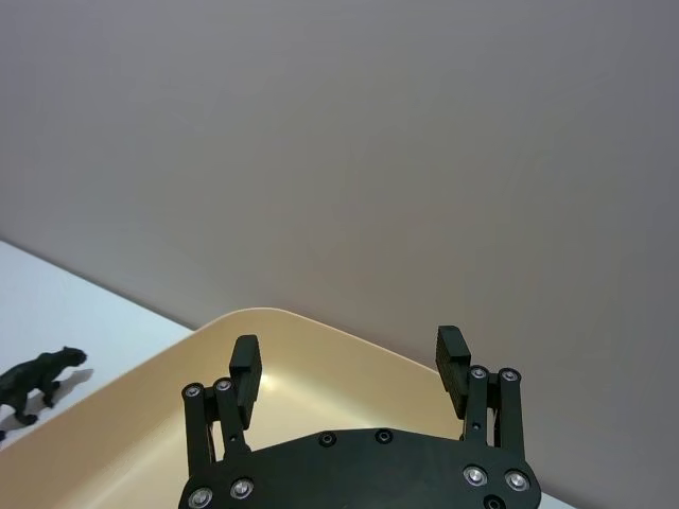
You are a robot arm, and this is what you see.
farther from lens, point 344,223 or point 87,211 ... point 87,211
point-to-point distance point 473,299–point 344,223 (cm) ... 12.2
line length point 433,168 to point 87,211 (cm) ... 44.6
depth reading for point 499,199 (cm) ... 29.1
